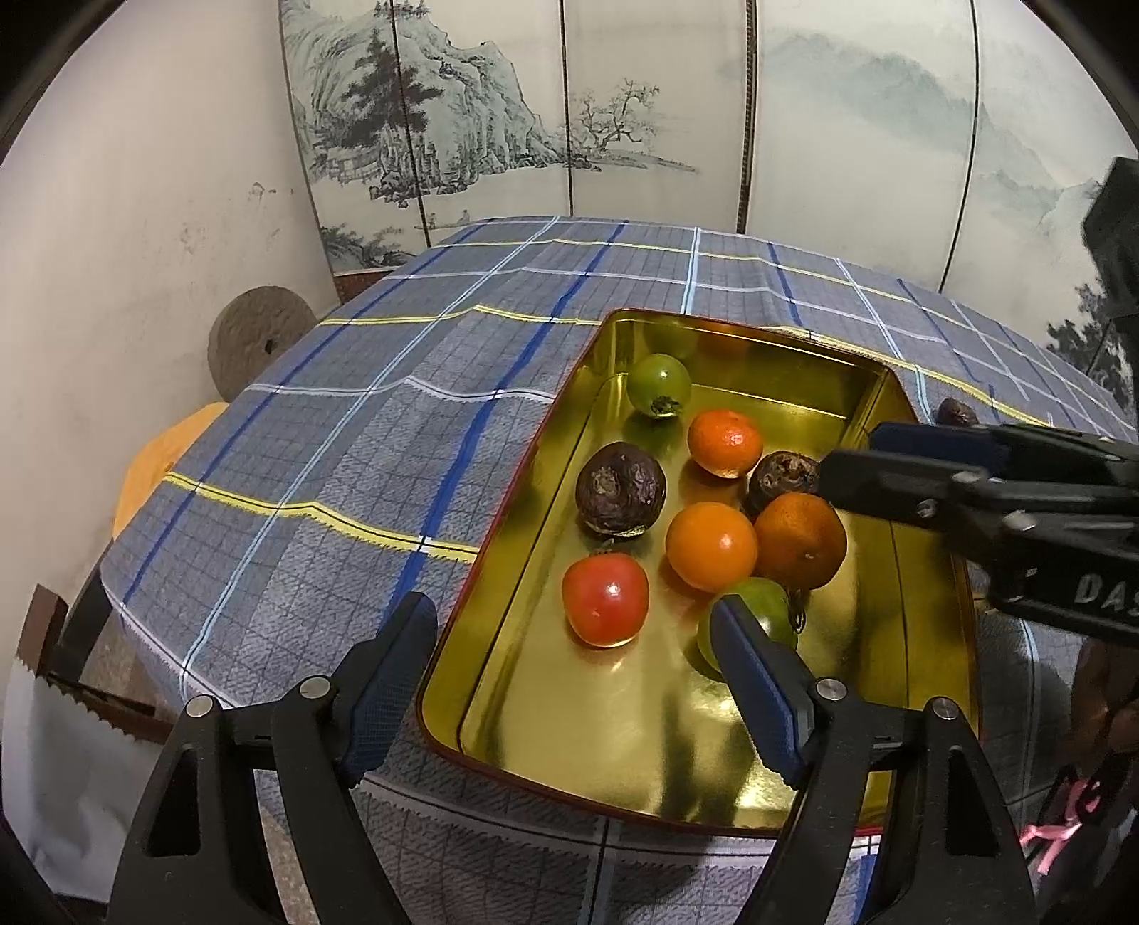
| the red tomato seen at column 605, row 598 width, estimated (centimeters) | 3.1 |
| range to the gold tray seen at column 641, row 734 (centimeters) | 13.6 |
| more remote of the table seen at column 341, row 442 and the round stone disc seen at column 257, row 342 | round stone disc |
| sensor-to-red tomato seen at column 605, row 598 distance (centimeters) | 14.5 |
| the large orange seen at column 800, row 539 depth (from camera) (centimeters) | 15.0 |
